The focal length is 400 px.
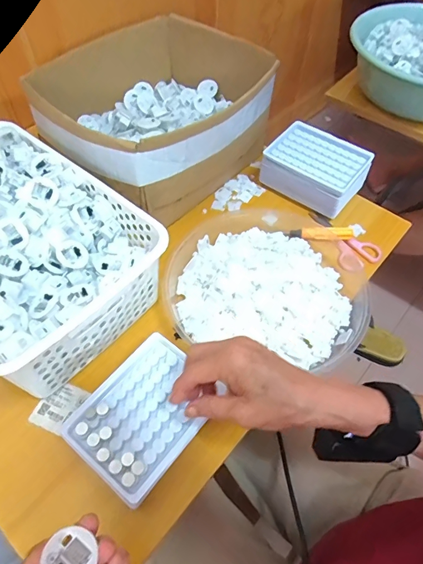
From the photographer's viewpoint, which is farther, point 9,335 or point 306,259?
point 306,259

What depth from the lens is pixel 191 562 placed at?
39.3 cm

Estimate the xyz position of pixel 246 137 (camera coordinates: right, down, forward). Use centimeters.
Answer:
(4.9, -20.4, 56.1)

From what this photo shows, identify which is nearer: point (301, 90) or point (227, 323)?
point (227, 323)

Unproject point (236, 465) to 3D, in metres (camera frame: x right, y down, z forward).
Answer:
(0.032, 0.232, 0.500)

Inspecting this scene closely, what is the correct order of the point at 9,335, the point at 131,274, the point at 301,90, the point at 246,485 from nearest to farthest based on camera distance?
1. the point at 9,335
2. the point at 131,274
3. the point at 246,485
4. the point at 301,90

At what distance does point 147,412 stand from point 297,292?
0.227 meters

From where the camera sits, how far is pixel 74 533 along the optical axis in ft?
0.828

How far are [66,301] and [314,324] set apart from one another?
272 mm

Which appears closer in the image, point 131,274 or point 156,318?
point 131,274

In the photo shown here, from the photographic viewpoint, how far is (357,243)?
54.1 centimetres

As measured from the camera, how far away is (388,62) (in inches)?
26.58

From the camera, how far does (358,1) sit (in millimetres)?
1110

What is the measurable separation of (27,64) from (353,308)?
60.6cm

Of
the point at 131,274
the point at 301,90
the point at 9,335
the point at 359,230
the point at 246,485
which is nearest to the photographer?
the point at 9,335

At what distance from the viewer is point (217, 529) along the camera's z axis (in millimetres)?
413

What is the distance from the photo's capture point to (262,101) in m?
0.536

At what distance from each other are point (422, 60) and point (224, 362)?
66.7 cm

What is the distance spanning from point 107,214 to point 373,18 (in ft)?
2.074

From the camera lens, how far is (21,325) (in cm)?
35.7

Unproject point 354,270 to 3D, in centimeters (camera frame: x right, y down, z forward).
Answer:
(18.4, -1.5, 51.3)

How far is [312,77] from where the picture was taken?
129.6cm

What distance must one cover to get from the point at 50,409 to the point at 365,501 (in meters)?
0.353
